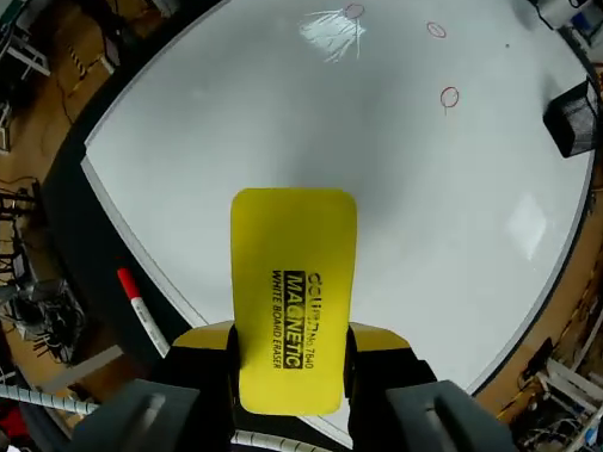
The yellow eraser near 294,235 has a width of 5 centimeters.
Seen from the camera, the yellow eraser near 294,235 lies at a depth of 10 centimeters.
